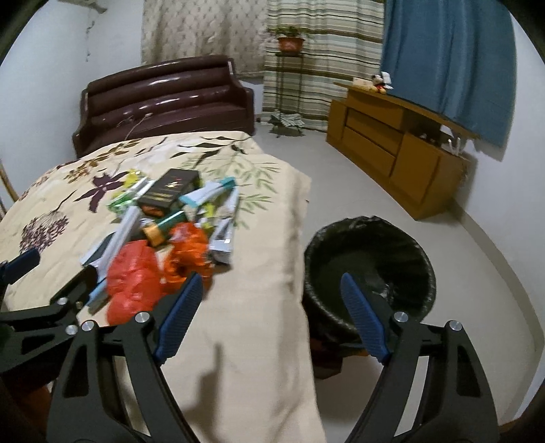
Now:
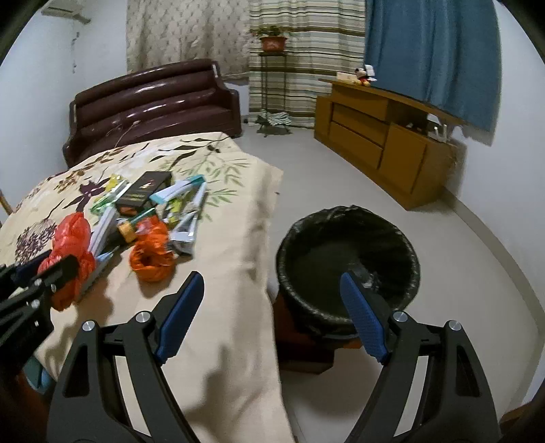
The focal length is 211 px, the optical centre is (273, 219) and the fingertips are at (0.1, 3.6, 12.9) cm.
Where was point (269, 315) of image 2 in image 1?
[305, 327]
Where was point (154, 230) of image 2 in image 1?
[192, 239]
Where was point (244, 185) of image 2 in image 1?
[277, 191]
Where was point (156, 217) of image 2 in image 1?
[190, 223]
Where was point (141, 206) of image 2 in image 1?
[168, 207]
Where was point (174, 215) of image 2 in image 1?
[209, 220]
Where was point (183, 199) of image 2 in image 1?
[214, 202]
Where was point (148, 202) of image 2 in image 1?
[175, 203]
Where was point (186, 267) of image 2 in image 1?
[224, 278]
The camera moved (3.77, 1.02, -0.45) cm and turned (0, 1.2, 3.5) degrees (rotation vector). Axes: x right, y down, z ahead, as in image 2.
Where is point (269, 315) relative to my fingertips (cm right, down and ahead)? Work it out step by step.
In image 1: (305, 327)
Lens distortion: too large to triangulate
Estimated depth ≈ 19.0 cm
Right of the camera ≈ -0.3 cm
Down from the camera ≈ 9.3 cm
From the fingertips = (right, down, depth) - fingertips = (-0.3, 9.3, 19.0) - (0.1, 3.6, 12.9) = (-0.4, 5.7, 6.1) cm
Is that point where the fingertips would close? no
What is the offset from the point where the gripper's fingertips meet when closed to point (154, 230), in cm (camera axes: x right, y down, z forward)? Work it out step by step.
In image 1: (192, 239)
Lens distortion: too large to triangulate
Estimated depth ≈ 16.9 cm
Right of the camera ≈ -10.7 cm
Down from the camera ≈ 1.0 cm
From the fingertips = (right, down, depth) - fingertips = (-10.7, 1.0, 16.9) - (0.1, 3.6, 12.9) = (-10.8, -2.6, 4.0) cm
Is that point where the fingertips would close? no
